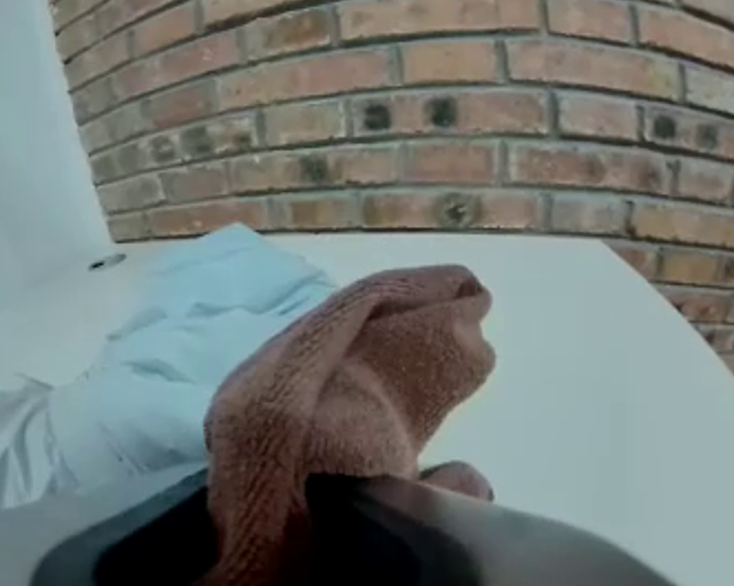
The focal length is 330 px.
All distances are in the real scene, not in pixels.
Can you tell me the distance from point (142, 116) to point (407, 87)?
0.398 meters

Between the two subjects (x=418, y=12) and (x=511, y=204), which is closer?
(x=418, y=12)

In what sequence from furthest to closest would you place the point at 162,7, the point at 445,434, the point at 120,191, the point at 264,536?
the point at 120,191 → the point at 162,7 → the point at 445,434 → the point at 264,536

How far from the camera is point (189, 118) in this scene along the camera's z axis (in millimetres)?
413

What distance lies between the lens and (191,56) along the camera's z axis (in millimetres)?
371

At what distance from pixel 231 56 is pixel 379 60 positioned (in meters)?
0.196

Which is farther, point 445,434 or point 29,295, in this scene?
point 29,295

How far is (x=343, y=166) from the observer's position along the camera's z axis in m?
0.434

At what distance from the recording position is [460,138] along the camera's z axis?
40.7cm

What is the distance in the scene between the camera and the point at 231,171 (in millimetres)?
447

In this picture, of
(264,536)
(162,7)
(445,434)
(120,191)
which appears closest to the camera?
(264,536)

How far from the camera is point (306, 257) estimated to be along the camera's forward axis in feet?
1.320

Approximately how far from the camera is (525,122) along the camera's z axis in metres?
0.391

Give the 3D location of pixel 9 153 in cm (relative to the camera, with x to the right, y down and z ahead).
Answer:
(-54.0, -24.1, 31.0)

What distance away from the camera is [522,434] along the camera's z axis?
0.659ft

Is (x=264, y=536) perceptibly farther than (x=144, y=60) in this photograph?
No

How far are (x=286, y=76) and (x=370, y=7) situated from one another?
134mm

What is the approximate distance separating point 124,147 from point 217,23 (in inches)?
10.16

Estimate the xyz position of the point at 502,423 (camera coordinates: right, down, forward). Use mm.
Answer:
(88, 79, 208)

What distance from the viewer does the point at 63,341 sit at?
0.238 metres

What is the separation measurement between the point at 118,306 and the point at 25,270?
0.902 ft

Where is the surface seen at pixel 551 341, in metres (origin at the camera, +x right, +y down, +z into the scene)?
(0.152, 0.038, 0.274)

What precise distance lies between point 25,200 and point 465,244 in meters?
0.673
